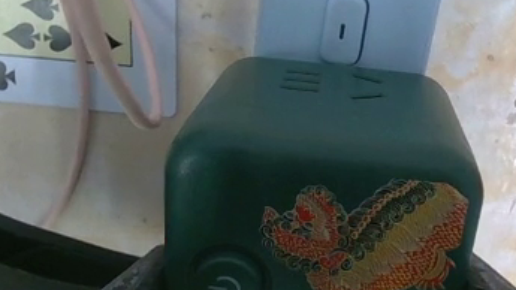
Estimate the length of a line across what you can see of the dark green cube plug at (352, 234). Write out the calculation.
Real size: about 5.4 cm
Edge pixels: (166, 215), (472, 247)
Size in pixels = sqrt((472 - 166)^2 + (247 - 215)^2) = 308 px
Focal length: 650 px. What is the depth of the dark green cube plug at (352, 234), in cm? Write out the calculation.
Distance from the camera = focal length * real size / size in pixels = 650 * 5.4 / 308 = 11.4 cm
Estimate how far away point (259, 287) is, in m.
0.12
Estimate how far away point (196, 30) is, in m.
0.20
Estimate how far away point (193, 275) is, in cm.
11.6
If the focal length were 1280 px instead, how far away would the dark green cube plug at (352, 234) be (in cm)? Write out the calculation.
Distance from the camera = focal length * real size / size in pixels = 1280 * 5.4 / 308 = 22.4 cm
